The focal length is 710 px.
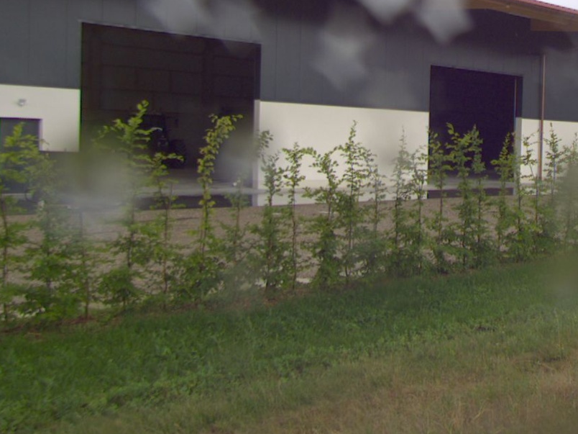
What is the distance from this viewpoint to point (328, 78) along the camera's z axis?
2709 cm

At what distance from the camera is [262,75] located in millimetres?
25670

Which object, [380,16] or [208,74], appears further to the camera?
[208,74]

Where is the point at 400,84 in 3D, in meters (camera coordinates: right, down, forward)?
(4.59, -5.22, 28.84)

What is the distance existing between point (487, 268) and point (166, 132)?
115ft

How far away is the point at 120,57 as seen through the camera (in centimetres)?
4533

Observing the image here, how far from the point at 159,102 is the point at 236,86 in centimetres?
530

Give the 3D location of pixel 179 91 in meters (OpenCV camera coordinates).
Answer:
(-6.82, -7.73, 47.23)

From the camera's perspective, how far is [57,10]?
22.2 m

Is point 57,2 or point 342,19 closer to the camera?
point 57,2

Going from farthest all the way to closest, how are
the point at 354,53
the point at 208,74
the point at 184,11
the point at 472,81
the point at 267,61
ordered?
the point at 472,81, the point at 208,74, the point at 354,53, the point at 267,61, the point at 184,11

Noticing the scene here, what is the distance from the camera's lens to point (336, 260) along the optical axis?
8.32m

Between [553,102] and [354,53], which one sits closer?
[354,53]

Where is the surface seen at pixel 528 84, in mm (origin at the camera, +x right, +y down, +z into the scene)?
(11433, -6066, 32635)

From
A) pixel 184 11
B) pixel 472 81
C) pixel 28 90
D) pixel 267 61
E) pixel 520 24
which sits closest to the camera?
pixel 28 90

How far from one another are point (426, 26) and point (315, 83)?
6.08 metres

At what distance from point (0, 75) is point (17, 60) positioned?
2.00 ft

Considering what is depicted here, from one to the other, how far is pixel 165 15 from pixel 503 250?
1705 centimetres

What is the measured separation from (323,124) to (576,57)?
1581cm

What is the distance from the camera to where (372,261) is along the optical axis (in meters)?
8.48

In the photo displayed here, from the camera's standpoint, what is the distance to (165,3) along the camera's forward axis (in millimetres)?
23770

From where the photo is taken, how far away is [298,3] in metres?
26.1

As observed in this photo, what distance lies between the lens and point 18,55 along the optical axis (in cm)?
2189
